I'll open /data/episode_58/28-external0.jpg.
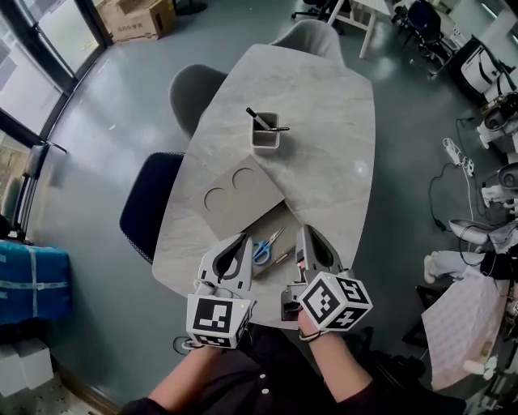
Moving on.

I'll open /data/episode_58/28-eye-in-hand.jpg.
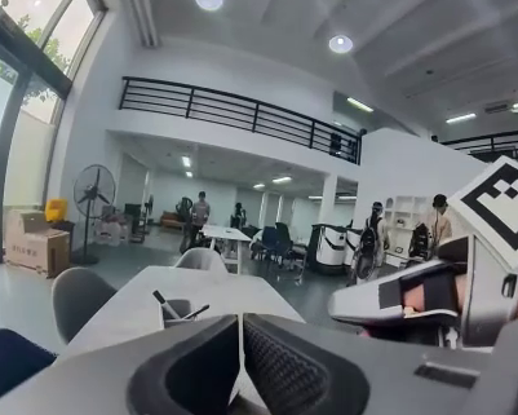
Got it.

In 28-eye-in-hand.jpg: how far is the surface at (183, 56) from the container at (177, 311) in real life ~17.0 ft
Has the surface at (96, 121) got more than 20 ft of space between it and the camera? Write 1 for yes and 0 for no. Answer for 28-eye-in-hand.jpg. 0
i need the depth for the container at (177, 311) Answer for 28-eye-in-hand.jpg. ~1.5 ft
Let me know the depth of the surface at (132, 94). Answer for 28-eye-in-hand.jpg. ~10.9 ft
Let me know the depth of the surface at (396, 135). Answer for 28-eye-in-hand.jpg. ~12.4 ft
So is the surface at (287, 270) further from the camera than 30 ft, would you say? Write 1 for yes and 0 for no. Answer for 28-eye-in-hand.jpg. 0
